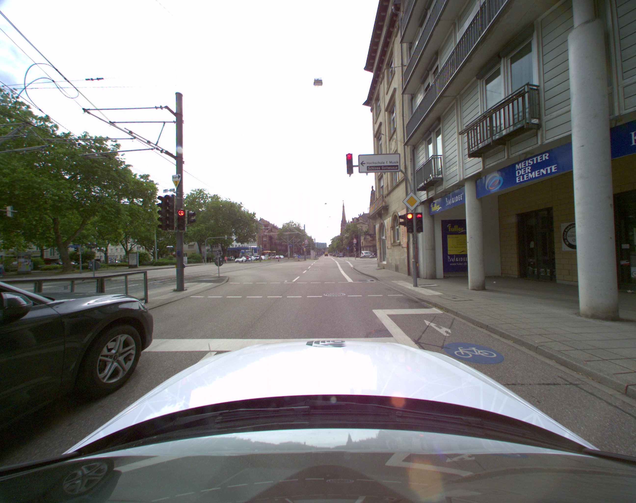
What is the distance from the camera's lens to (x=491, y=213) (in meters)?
12.1

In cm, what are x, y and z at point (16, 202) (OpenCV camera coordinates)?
(-2897, -447, 2255)

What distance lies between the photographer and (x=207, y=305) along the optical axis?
6801 mm

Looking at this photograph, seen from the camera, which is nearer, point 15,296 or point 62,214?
point 15,296

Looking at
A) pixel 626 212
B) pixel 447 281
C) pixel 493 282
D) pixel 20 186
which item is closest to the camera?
pixel 493 282

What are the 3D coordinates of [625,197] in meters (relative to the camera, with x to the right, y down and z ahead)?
(10.21, -1.74, 8.02)

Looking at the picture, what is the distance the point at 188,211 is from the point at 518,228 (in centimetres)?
1462

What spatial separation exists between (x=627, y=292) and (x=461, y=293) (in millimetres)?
4456

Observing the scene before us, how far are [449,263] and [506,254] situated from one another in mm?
2654

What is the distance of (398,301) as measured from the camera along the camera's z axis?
701 centimetres

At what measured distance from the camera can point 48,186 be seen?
76.9 ft

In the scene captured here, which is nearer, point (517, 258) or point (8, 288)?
point (8, 288)

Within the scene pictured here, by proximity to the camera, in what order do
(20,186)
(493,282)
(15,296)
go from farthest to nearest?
(20,186) → (493,282) → (15,296)

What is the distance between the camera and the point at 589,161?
467 centimetres

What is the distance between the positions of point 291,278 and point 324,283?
367 centimetres

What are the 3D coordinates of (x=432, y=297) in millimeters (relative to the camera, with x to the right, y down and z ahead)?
(3323, 1422, 7180)

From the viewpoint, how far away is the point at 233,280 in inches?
539

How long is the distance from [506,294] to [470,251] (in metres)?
1.79

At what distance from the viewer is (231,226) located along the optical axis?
70.4m

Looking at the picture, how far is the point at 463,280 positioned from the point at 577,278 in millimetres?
6048

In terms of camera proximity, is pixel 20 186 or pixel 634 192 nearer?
pixel 634 192

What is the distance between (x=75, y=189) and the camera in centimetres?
2590

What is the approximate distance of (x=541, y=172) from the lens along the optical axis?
19.8 feet
